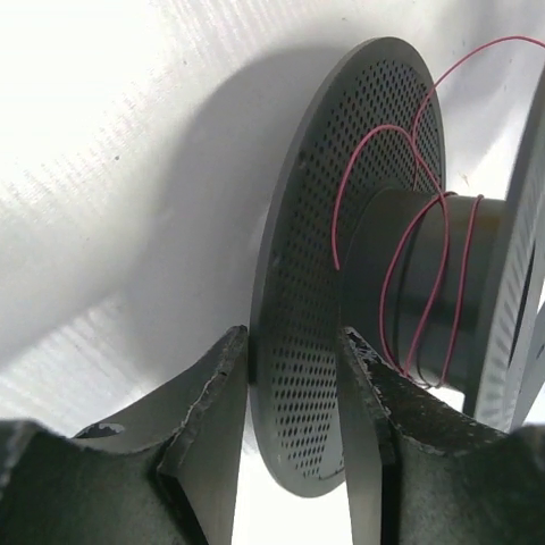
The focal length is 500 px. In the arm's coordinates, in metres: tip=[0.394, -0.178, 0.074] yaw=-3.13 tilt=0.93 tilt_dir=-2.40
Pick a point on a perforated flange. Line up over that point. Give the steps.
Perforated flange: pixel (377, 85)
Going straight down, the gripper lands at: (200, 296)
Offset right in the image: about 0.071 m
Offset up in the image: about 0.075 m
Image right, in the arm's axes = (cos(yaw), sin(yaw)) = (cos(-3.13), sin(-3.13)) = (-1.000, -0.012)
Image up, in the arm's axes = (-sin(yaw), cos(yaw)) = (0.012, -1.000)
Move = offset right * image right + offset up * image up = 0.071 * (-1.000, -0.012) + 0.075 * (0.012, -1.000) = (-0.070, -0.076) m
New position = tip + move = (0.394, -0.178) + (-0.070, -0.076) = (0.324, -0.254) m
Distance to move = sqrt((-0.070)^2 + (-0.076)^2) = 0.103 m
Lined up before the move (within 0.02 m)? 0.103 >= 0.02, so no
